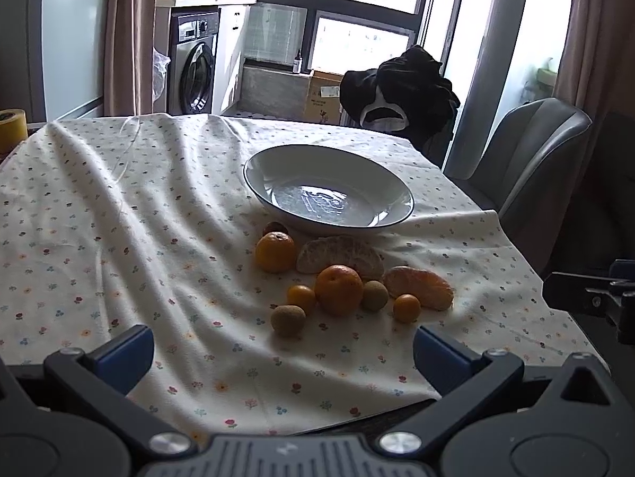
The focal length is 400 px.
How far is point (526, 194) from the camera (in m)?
0.985
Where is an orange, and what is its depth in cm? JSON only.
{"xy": [337, 288], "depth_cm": 32.5}
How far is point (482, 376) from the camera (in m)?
0.078
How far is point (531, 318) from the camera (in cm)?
36.6
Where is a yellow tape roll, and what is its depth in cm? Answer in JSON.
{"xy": [5, 130], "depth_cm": 49.0}
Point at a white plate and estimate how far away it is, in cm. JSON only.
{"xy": [320, 190], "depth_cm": 50.9}
